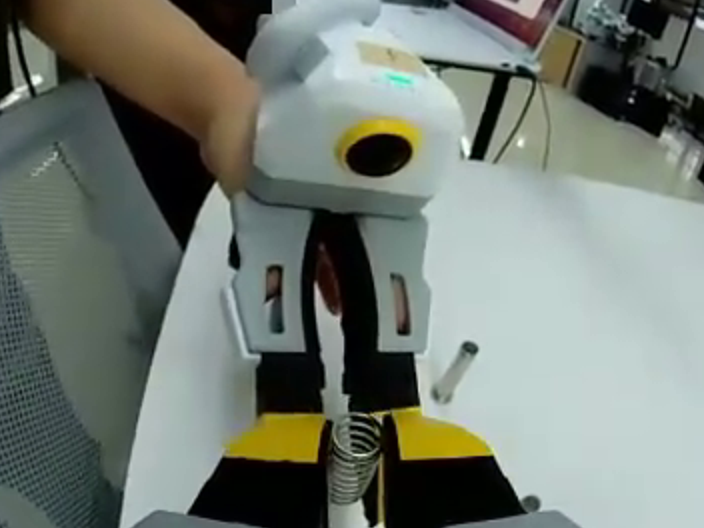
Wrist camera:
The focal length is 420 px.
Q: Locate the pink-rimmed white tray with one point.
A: I can't see the pink-rimmed white tray here.
Q: Measure the spring seen at (359, 463) to the spot at pixel (17, 221), straight line.
A: 0.221 meters
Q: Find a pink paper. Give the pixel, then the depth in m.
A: I can't tell, because I don't see any pink paper.
